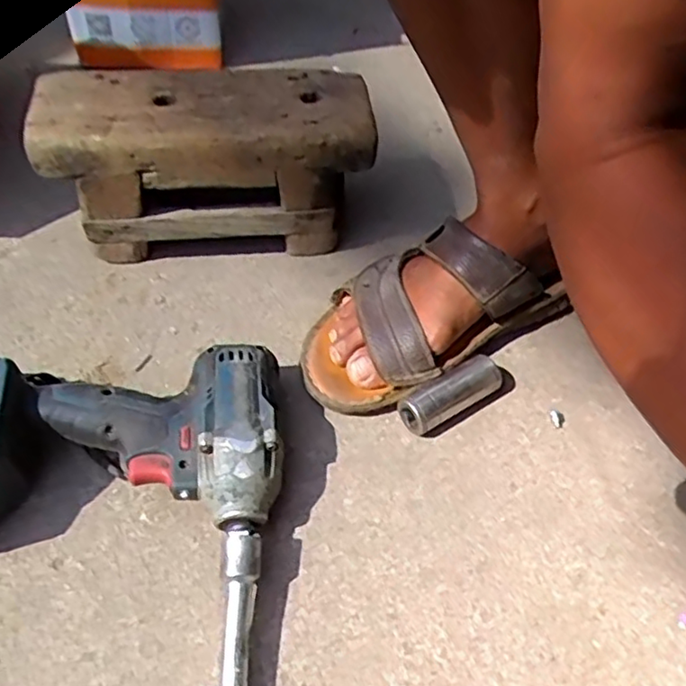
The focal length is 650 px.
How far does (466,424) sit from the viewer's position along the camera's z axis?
0.481 m

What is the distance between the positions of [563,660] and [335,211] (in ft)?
1.170

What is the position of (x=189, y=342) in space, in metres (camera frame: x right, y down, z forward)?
(-0.120, 0.000, 0.504)

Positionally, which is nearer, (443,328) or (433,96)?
(443,328)

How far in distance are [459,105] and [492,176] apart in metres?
0.064

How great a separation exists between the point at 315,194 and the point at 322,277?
0.077 metres

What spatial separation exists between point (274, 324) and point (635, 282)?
0.318 metres

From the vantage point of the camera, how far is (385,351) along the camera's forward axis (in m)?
0.477

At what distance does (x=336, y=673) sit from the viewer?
377 millimetres

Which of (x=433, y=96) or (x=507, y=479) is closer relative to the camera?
(x=507, y=479)

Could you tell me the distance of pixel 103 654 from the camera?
37.5 cm

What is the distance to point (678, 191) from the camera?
0.253 meters

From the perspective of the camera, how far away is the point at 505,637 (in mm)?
394

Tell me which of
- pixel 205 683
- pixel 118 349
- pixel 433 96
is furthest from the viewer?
pixel 433 96

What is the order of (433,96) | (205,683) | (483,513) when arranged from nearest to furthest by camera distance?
(205,683), (483,513), (433,96)

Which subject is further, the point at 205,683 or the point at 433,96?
the point at 433,96

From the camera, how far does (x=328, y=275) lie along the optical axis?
0.556 metres

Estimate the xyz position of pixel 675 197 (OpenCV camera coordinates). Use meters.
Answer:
(0.131, -0.057, 0.254)

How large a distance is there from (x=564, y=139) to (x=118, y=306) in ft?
1.206

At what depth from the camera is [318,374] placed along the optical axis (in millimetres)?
477

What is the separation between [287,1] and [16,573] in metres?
0.627

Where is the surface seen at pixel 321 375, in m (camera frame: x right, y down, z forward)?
(-0.016, 0.024, 0.476)

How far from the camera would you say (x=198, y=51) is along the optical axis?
0.607 m
